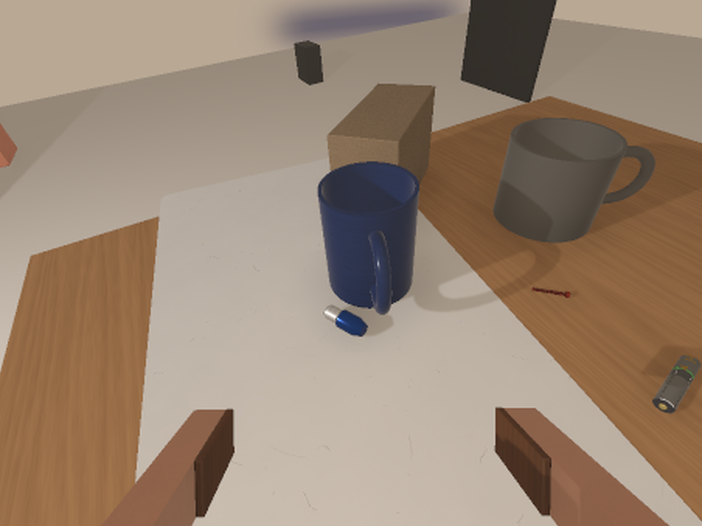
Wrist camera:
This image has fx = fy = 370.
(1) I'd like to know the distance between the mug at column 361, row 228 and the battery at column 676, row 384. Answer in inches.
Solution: 8.3 inches
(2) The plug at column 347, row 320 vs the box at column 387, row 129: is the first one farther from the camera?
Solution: No
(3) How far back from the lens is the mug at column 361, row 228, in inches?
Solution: 9.5 inches
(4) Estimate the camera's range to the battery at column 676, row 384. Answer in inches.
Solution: 9.1 inches
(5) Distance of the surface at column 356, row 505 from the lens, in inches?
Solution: 7.9 inches
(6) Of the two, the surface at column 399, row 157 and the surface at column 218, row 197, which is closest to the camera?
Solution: The surface at column 399, row 157
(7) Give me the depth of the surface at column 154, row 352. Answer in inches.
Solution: 10.9 inches
